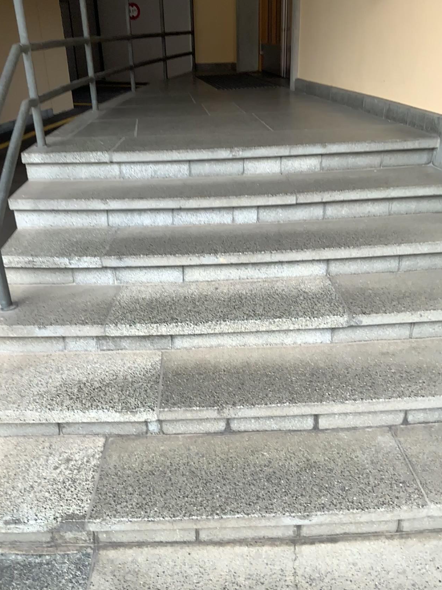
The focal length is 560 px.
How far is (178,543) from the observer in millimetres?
1656

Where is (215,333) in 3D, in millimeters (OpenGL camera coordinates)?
(-21, -146, -2112)

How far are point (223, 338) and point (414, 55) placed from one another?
6.25 ft

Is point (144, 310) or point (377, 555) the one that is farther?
point (144, 310)

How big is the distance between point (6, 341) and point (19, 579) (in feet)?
2.98

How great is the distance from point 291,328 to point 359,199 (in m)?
0.85

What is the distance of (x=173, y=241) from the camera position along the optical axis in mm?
2381

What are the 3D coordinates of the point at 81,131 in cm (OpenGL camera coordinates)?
(-80, 94, -320)

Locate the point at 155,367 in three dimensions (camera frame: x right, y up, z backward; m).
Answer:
(-0.24, -0.26, -2.00)

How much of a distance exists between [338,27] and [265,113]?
34.6 inches

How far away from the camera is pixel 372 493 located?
1648mm

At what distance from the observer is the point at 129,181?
2.68 meters

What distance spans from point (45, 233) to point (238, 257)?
2.85 ft

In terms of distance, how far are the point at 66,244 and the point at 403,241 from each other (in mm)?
1458

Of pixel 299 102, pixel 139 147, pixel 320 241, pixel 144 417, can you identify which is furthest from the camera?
pixel 299 102

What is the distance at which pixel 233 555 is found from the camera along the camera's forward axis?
63.6 inches

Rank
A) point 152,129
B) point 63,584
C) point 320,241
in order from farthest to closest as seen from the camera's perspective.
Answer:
point 152,129 > point 320,241 > point 63,584

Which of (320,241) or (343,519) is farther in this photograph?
(320,241)

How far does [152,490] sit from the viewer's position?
1.67 meters

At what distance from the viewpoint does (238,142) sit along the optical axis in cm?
290

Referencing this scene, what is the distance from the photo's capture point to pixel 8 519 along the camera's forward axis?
1.59 m

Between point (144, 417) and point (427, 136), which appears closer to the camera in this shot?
point (144, 417)

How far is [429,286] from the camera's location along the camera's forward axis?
2234 millimetres
